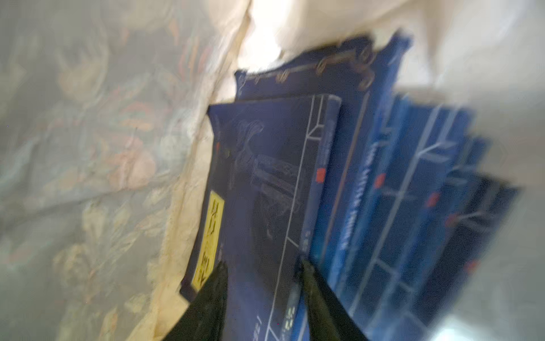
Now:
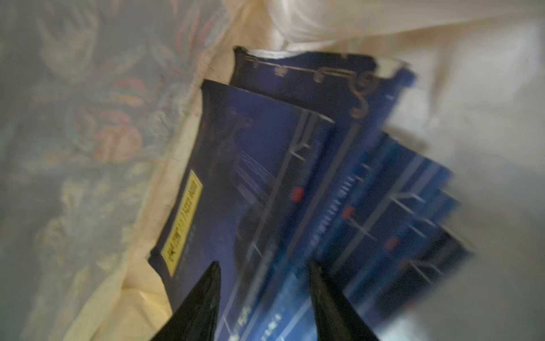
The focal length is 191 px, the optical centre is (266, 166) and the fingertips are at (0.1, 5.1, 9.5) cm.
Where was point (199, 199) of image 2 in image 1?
[223, 215]
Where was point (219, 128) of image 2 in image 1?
[232, 143]
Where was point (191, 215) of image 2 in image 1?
[217, 234]
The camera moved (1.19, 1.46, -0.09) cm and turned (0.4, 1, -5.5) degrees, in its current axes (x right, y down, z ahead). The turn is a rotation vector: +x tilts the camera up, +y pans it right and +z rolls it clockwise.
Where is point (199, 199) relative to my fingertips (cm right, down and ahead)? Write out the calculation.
Match in image 1: (223, 215)
Lens distortion: small
Without the rotation = (223, 215) rotated by (-0.4, -1, 5.5) degrees = (215, 212)
Shift in x = 215 - 199 = 16 px
Pixels from centre = 215 - 266 = -51 px
Depth = (focal length * move right - pixels from centre * move ahead) / shift = (191 * 1.19 - (-51) * (-0.09)) / 16 = (227.29 - 4.59) / 16 = 222.7 / 16 = 13.9 cm
Right of the camera ~ -4.9 cm
Down from the camera ~ 2.2 cm
Offset = (right, down, depth) - fingertips = (-4.9, 2.2, 13.9) - (0.1, 5.1, 9.5) = (-5.0, -2.9, 4.4) cm
Would closing now pinch that exact spot? no
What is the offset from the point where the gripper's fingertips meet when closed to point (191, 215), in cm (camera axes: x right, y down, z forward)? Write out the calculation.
Match in image 1: (217, 234)
Lens distortion: small, but non-square pixels can throw off triangulation
Depth by eye ~ 15.3 cm
Right of the camera ~ -6.0 cm
Down from the camera ~ 3.7 cm
Offset = (right, down, depth) - fingertips = (-6.0, 3.7, 15.3) - (0.1, 5.1, 9.5) = (-6.1, -1.4, 5.8) cm
Would closing now pinch that exact spot? no
